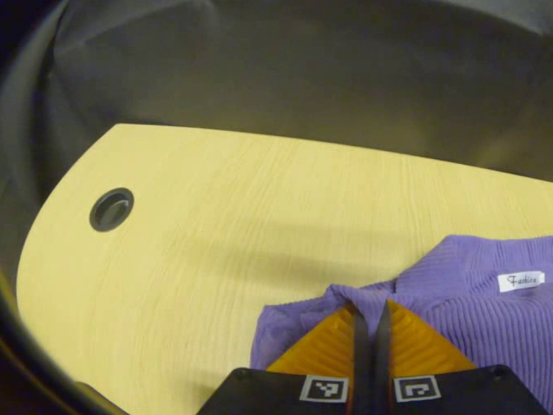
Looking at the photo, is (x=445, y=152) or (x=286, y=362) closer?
(x=286, y=362)

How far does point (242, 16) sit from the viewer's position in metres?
0.212

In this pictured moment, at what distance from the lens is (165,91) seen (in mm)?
329

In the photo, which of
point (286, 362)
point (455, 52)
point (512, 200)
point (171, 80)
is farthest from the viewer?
point (171, 80)

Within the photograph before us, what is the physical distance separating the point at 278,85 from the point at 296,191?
0.453ft

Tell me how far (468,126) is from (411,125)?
0.064 m

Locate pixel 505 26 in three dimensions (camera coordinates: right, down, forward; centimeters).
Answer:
(17.6, -18.3, 10.5)

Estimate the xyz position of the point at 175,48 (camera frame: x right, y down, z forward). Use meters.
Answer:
(-0.158, -0.221, 0.271)

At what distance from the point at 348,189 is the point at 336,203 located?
2.4 centimetres

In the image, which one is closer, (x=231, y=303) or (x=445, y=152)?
(x=231, y=303)

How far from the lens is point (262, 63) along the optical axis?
0.822ft

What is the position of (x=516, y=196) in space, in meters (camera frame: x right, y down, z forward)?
(0.265, -0.010, 0.203)

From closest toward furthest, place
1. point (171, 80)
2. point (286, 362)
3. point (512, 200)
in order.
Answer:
point (286, 362) < point (512, 200) < point (171, 80)

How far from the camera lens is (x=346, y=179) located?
249mm

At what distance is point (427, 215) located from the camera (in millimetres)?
208

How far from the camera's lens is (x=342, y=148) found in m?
0.284

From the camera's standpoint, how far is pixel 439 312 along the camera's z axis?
117 mm

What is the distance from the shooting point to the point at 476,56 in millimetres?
146

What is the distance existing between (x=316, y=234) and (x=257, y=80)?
0.673 ft

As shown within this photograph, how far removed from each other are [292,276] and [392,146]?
0.200 metres

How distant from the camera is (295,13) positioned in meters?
0.189

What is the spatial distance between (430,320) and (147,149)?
358mm

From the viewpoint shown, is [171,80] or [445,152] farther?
[171,80]
